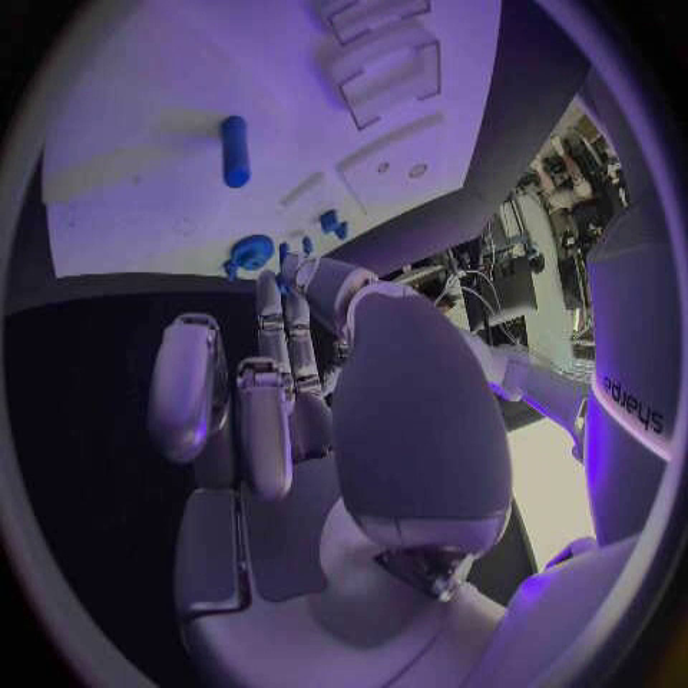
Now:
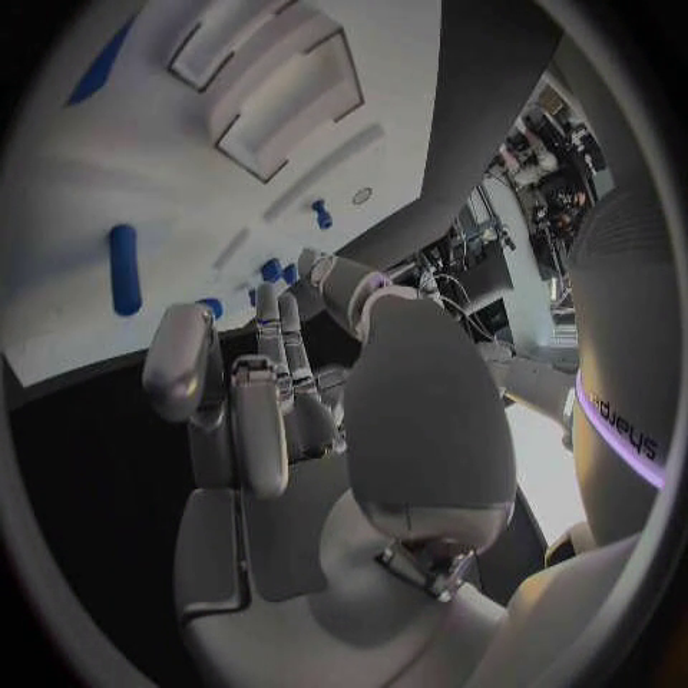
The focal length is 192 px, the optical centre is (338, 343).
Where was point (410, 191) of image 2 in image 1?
[456, 179]
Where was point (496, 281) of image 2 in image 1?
[521, 299]
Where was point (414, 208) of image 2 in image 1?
[456, 197]
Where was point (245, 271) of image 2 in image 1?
[306, 216]
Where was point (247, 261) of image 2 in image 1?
[310, 206]
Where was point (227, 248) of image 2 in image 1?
[300, 185]
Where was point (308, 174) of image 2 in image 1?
[383, 138]
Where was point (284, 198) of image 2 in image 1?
[359, 153]
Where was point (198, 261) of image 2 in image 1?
[273, 189]
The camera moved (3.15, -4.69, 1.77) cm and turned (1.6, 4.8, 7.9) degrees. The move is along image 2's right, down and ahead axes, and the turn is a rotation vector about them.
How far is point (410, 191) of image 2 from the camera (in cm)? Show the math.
In image 1: (456, 179)
Lens distortion: too large to triangulate
Depth by eye: about 21.6 cm
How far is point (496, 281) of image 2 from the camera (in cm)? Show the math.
In image 1: (521, 299)
Lens distortion: too large to triangulate
Depth by eye: about 114.8 cm
